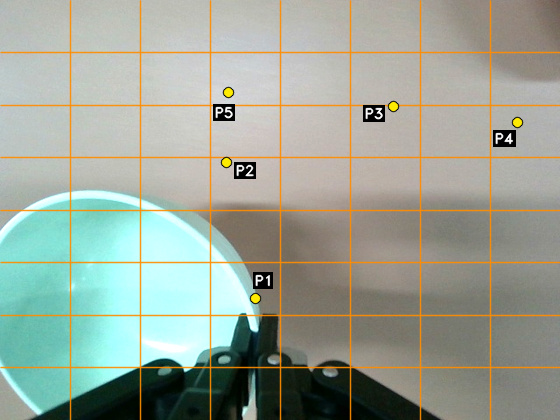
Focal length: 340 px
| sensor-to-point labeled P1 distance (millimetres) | 154 |
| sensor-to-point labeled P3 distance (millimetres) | 209 |
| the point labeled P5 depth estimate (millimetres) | 224 |
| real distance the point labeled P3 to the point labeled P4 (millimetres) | 73 |
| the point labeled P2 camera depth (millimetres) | 233 |
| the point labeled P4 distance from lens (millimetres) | 199 |
